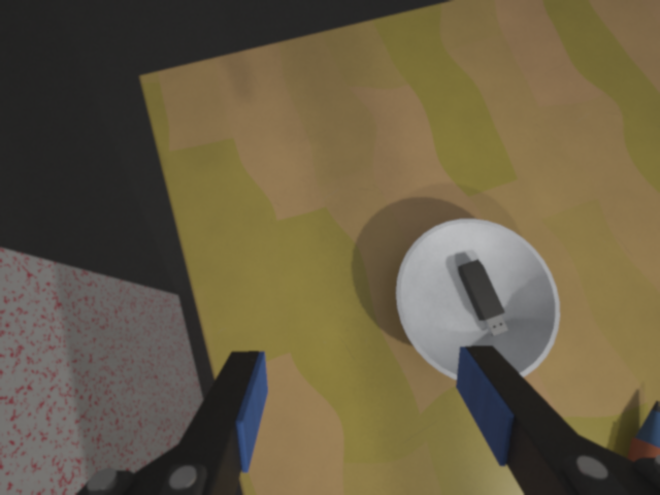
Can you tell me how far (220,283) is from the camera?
246mm

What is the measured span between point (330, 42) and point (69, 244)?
1.247 meters

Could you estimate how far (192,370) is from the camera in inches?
40.86

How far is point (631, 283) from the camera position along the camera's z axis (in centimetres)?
26.1

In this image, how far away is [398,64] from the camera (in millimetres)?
302

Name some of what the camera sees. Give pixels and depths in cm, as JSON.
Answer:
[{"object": "marker", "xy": [647, 436], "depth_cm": 22.2}, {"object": "bowl", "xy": [450, 306], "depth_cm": 24.5}, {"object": "plug", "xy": [483, 296], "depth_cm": 23.8}]

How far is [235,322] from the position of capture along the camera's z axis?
240 mm

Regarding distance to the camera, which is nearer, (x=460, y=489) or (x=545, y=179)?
(x=460, y=489)

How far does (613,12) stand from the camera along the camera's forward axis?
0.329m

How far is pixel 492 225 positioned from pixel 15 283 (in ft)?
2.105

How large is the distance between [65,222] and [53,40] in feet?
2.615

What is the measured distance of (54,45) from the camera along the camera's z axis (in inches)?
52.91

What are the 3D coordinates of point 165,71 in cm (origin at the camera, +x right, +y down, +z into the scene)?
(-14.3, -15.3, 28.9)

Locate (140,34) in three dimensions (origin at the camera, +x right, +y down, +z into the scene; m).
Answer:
(-0.784, -0.882, 1.376)

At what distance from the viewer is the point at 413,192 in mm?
271

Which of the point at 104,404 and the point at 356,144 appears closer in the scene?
the point at 356,144

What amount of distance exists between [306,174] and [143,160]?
1209mm

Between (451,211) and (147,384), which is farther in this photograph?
(147,384)
